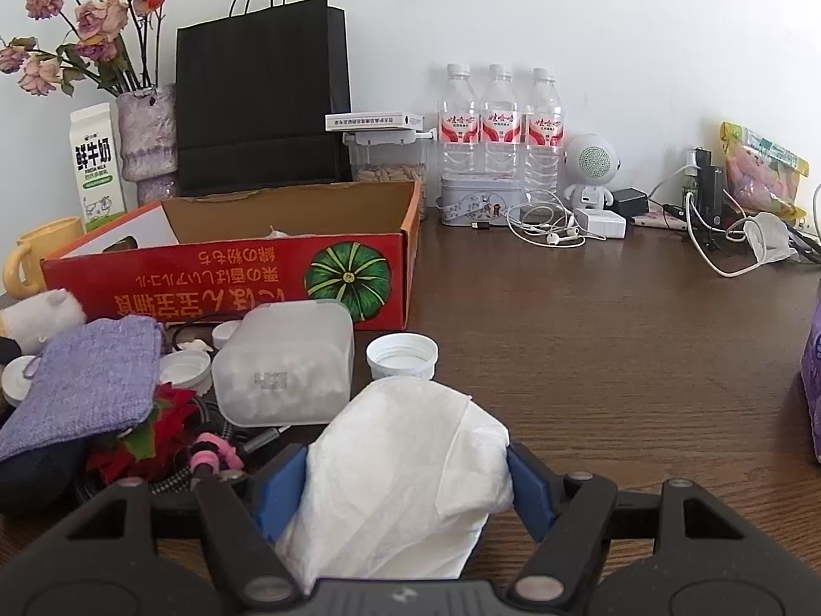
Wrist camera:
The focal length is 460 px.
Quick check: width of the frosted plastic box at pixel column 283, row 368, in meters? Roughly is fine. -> 0.06 meters
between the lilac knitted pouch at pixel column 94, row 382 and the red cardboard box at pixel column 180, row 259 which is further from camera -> the red cardboard box
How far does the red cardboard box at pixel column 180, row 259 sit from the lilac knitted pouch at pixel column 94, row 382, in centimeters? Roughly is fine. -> 14 centimeters
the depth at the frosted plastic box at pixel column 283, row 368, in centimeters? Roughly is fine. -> 20 centimeters
